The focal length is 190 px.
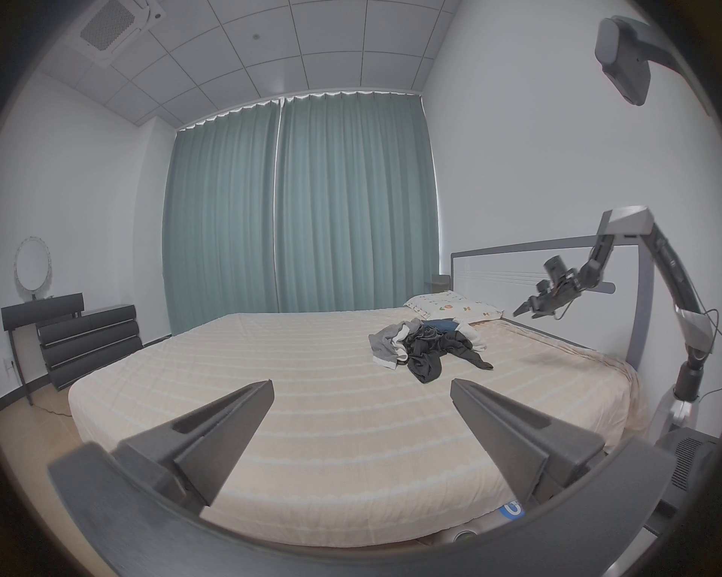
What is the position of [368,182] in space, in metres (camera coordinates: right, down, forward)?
(0.084, -1.092, 1.856)

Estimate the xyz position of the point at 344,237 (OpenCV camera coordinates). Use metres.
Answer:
(-0.163, -0.512, 1.909)

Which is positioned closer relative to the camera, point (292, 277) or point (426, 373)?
point (426, 373)

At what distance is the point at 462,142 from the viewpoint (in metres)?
1.243

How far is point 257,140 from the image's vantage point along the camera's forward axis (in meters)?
1.734

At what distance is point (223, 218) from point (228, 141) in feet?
3.314

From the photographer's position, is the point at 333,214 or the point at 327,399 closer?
the point at 327,399

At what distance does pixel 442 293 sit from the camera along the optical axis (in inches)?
62.69

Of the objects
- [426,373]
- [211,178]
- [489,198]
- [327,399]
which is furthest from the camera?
[211,178]

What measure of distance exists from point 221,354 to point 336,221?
5.098ft

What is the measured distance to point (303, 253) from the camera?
75.09 inches

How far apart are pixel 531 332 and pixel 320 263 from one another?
1.771 meters

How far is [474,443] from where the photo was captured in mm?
292

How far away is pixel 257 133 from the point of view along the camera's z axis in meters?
1.723

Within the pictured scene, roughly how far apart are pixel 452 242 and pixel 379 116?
167.6 cm

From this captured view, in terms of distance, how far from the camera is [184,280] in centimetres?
186.9

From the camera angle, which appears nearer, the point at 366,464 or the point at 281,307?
the point at 366,464

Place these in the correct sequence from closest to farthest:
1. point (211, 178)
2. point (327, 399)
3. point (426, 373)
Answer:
1. point (327, 399)
2. point (426, 373)
3. point (211, 178)

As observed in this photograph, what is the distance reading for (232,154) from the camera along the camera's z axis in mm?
1737

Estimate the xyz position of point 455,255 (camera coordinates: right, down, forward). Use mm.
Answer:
(816, -286, 1564)

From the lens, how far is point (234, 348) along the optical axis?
818 millimetres

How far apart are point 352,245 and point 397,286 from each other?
2.016 ft

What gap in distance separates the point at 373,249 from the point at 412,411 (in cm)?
166.5
